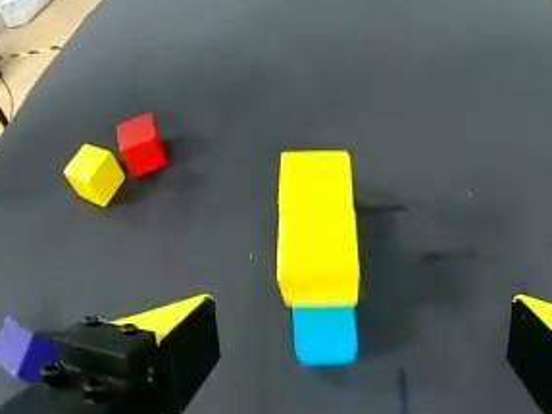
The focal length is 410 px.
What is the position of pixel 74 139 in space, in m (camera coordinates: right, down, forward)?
(-0.189, -0.054, 0.339)

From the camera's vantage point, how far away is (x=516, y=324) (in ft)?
0.305

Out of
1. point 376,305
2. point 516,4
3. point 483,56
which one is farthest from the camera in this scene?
point 516,4

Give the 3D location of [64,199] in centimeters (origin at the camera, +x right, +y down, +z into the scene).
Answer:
(-17.4, -0.1, 29.9)

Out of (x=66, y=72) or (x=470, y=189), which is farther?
(x=66, y=72)

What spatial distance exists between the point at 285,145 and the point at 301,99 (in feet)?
0.176

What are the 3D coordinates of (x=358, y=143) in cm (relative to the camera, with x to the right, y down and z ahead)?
(6.2, -4.8, 29.8)

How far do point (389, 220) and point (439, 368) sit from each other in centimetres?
10.1

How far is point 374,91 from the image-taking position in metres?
0.330

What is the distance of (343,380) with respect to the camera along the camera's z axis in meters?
0.203

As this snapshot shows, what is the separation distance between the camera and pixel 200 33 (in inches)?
16.27

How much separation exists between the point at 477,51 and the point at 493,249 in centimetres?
23.1

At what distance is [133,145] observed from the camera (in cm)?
28.3

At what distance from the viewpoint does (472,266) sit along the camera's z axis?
0.749ft

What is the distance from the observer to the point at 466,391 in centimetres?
18.7

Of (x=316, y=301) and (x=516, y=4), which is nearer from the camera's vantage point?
(x=316, y=301)

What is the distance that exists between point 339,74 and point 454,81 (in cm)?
10.6

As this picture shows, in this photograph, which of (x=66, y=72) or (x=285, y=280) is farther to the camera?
(x=66, y=72)

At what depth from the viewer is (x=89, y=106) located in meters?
0.363

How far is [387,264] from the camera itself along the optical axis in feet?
0.785

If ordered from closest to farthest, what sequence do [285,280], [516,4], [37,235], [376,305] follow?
1. [285,280]
2. [376,305]
3. [37,235]
4. [516,4]

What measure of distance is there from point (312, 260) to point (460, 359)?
0.118 m

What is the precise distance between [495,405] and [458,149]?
189mm
